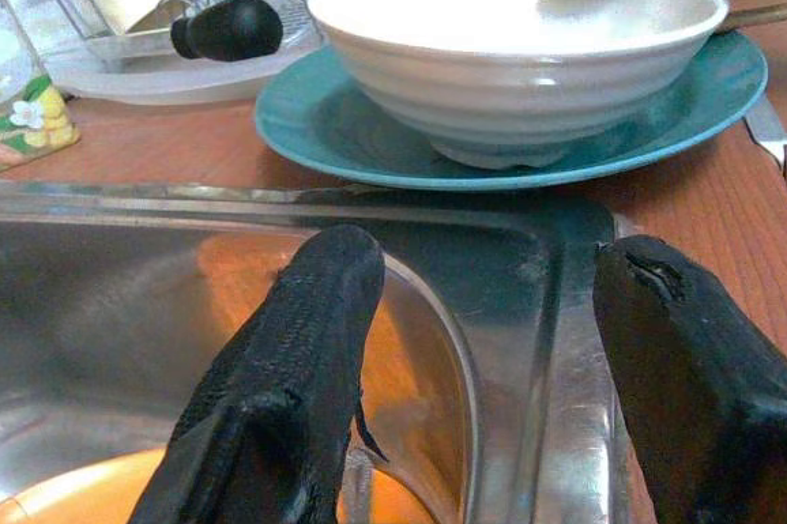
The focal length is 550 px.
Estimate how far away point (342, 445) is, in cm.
7.4
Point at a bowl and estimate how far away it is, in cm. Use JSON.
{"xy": [507, 67], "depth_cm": 16.4}
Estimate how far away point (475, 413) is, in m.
0.147
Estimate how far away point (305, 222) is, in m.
0.235
